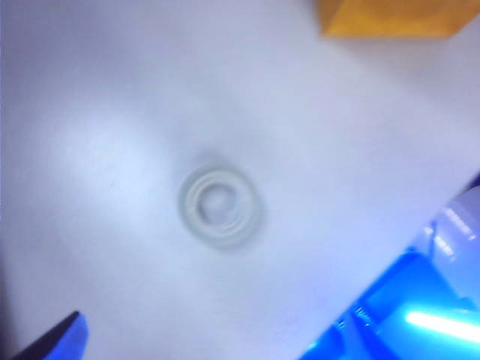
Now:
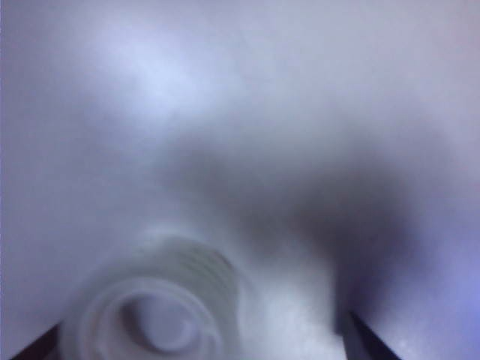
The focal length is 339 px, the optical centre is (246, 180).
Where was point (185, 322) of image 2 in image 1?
[231, 210]
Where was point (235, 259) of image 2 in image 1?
[255, 176]
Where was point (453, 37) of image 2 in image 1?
[340, 81]
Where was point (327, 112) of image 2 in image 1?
[293, 109]
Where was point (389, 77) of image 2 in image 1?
[317, 96]
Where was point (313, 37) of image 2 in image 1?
[284, 80]
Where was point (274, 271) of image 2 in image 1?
[274, 182]
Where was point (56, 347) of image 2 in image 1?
on the gripper
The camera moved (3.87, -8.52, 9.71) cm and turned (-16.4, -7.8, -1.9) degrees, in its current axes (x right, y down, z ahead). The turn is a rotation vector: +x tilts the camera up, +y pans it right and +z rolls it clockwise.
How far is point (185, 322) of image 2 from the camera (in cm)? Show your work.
Same point in image 1: (231, 210)
Lens distortion: small
With the camera's turn undone = (231, 210) rotated by (16.4, 7.8, 1.9) degrees = (278, 112)
Shift in y = 112 − 322 = -210 px
Pixels from centre = 112 − 180 = -68 px
Depth = (focal length × move down − pixels from centre × move ahead) / shift = (339 × (-8.52) − (-68) × 9.71) / (-210) = (-2888.28 − (-660.28)) / (-210) = -2228 / (-210) = 10.6 cm
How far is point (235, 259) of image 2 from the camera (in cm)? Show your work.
Same point in image 1: (255, 176)
Lens distortion: small
With the camera's turn undone = (255, 176) rotated by (16.4, 7.8, 1.9) degrees = (305, 76)
Shift in y = 76 − 259 = -183 px
Pixels from centre = 76 − 180 = -104 px
Depth = (focal length × move down − pixels from centre × move ahead) / shift = (339 × (-8.52) − (-104) × 9.71) / (-183) = (-2888.28 − (-1009.84)) / (-183) = -1878.44 / (-183) = 10.3 cm
